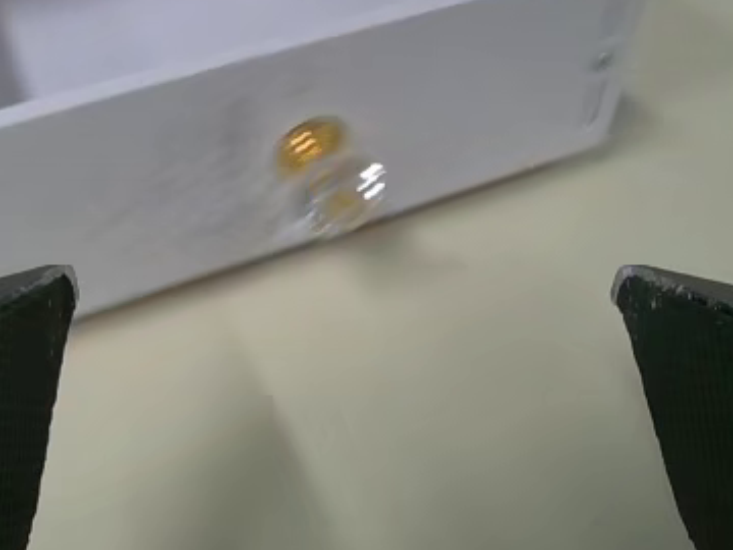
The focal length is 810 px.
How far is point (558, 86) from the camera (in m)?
0.172
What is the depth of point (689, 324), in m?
0.084
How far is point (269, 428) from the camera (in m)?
0.152
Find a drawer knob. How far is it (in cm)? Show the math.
Pixel: (339, 182)
Edges: (291, 188), (374, 160)
Span in pixels = sqrt((374 - 291)**2 + (188 - 160)**2) = 88 px
True span ~ 1.8 cm
Depth = focal length * true span / span in pixels = 810 * 1.8 / 88 = 16.6 cm
